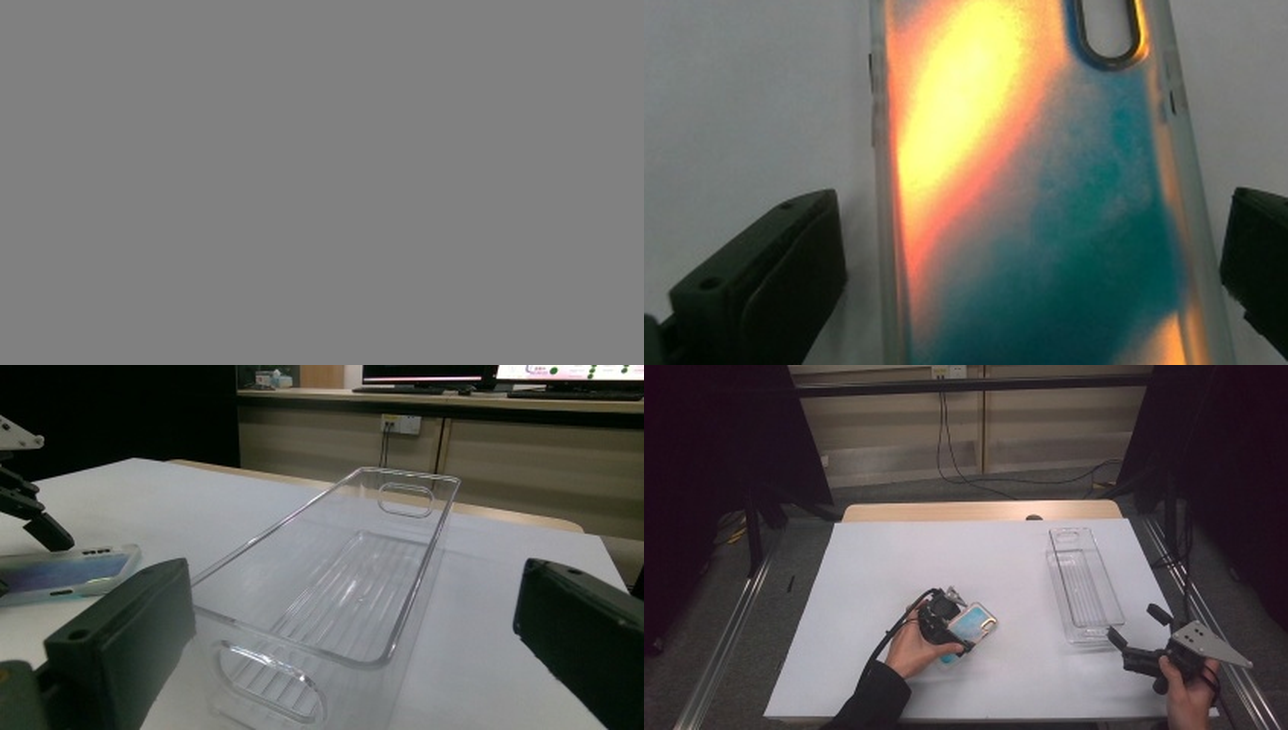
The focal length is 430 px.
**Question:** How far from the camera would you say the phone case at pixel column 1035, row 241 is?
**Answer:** 10.3 centimetres

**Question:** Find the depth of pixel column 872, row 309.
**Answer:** 9.7 centimetres

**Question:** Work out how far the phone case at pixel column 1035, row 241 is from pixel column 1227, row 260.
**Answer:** 4.0 centimetres

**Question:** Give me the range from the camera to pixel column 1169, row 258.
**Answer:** 10.3 centimetres

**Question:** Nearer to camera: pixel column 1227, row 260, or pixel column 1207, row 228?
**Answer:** pixel column 1227, row 260

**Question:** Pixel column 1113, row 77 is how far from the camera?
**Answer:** 11.1 centimetres

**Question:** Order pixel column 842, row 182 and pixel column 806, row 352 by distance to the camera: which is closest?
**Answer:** pixel column 806, row 352

